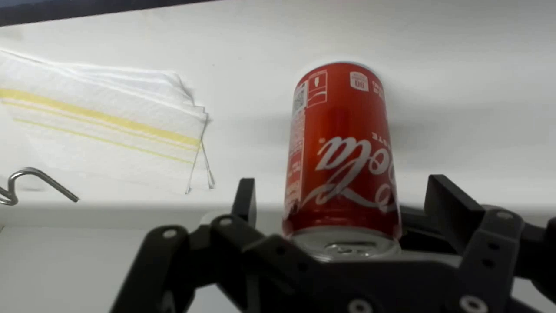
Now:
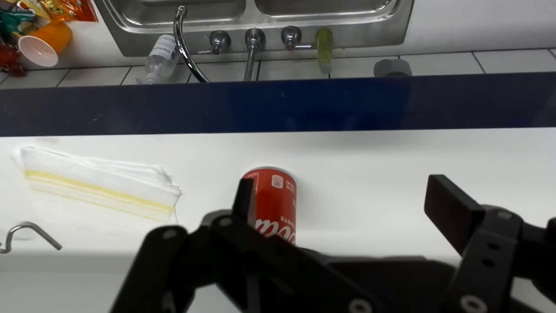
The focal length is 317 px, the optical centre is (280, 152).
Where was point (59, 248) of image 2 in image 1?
[75, 199]
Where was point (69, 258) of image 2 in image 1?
[89, 211]
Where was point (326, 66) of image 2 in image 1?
out of view
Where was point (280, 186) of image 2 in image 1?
[365, 88]
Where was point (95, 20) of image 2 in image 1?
out of view
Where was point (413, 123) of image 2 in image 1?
out of view
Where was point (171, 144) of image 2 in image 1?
[185, 26]
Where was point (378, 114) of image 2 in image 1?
out of view
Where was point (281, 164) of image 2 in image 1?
[361, 56]
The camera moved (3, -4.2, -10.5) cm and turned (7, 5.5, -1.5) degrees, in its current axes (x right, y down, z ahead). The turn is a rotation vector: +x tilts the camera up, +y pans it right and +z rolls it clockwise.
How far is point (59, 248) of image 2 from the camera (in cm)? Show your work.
Same point in image 1: (75, 199)
Lens distortion: small
Corrected for the turn = (75, 199) rotated by (-7, -5.5, 1.5) degrees = (21, 238)
Shift in x = 21 - 59 = -38 px
Pixels from centre = 21 - 280 = -259 px
Depth = (focal length × move right - pixels from centre × move ahead) / shift = (317 × 3 - (-259) × (-10.5)) / (-38) = (951 - 2719.5) / (-38) = -1768.5 / (-38) = 46.5 cm
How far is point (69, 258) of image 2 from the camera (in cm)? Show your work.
Same point in image 1: (89, 211)
Lens distortion: small
Corrected for the turn = (89, 211) rotated by (-7, -5.5, 1.5) degrees = (36, 252)
Shift in x = 36 - 69 = -33 px
Pixels from centre = 36 - 280 = -244 px
Depth = (focal length × move right - pixels from centre × move ahead) / shift = (317 × 3 - (-244) × (-10.5)) / (-33) = (951 - 2562) / (-33) = -1611 / (-33) = 48.8 cm
